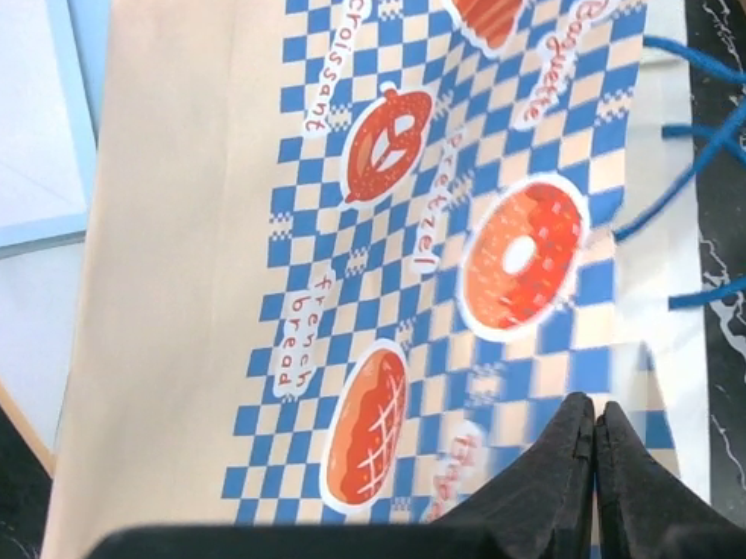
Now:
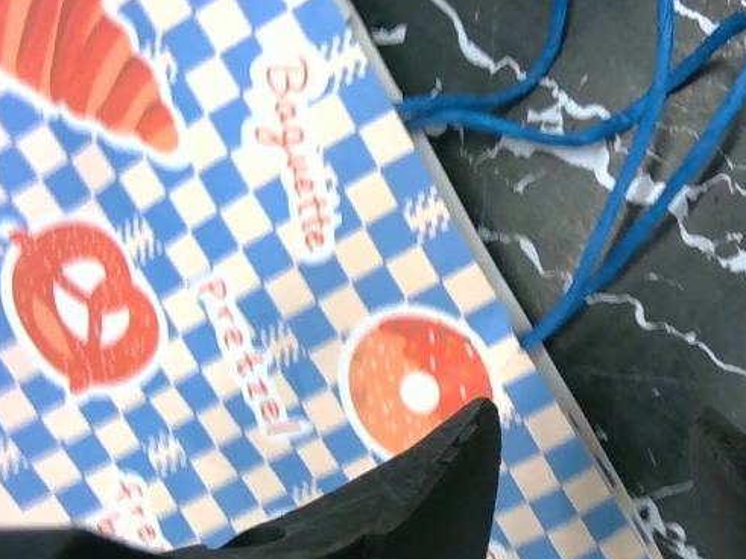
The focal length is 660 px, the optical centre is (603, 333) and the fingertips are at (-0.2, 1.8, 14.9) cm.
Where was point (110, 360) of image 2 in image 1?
[374, 182]
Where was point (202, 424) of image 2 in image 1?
[386, 243]
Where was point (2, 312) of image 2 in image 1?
[346, 132]
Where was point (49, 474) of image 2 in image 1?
[296, 249]
